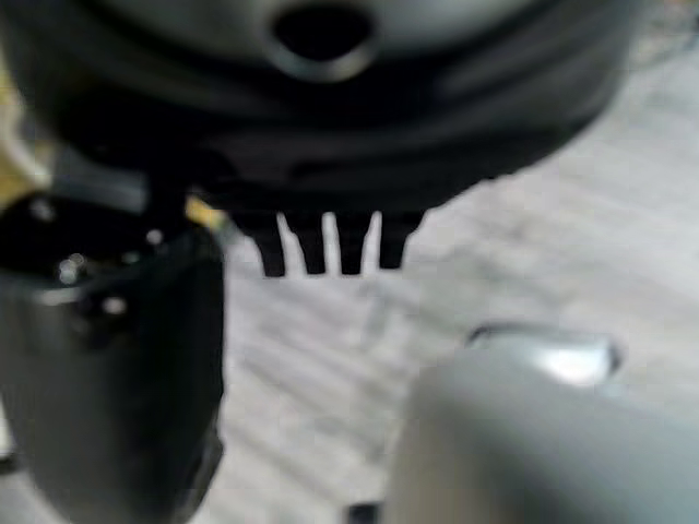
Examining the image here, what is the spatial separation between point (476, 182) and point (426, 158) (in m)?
0.016

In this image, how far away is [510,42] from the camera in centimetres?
4.1

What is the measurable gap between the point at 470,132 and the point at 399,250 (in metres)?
0.068

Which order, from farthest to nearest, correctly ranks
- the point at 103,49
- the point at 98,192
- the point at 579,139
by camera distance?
the point at 579,139, the point at 98,192, the point at 103,49

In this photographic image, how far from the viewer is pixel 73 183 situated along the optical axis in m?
0.059

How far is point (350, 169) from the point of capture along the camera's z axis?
59mm

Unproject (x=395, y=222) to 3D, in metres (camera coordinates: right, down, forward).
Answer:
(0.015, -0.016, 0.103)

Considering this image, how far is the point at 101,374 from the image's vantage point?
6.0 cm

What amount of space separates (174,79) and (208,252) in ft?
0.127

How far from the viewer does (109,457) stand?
6.8cm

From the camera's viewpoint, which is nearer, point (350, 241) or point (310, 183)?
point (310, 183)

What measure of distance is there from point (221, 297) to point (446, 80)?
0.065m

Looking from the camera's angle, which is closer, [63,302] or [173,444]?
[63,302]

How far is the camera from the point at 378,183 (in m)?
0.064

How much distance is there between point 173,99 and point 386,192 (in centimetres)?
4.0

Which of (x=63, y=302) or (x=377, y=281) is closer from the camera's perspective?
(x=63, y=302)

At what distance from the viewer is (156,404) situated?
2.68 inches

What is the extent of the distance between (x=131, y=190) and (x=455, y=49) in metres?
0.059

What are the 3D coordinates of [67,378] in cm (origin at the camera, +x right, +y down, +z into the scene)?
(-5.0, 1.9, 5.9)

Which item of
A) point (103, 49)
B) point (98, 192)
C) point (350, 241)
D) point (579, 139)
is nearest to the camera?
point (103, 49)

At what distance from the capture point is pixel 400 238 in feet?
0.368

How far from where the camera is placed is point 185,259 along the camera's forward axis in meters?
0.068

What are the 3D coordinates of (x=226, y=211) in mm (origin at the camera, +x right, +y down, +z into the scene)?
(-27, -14, 75)
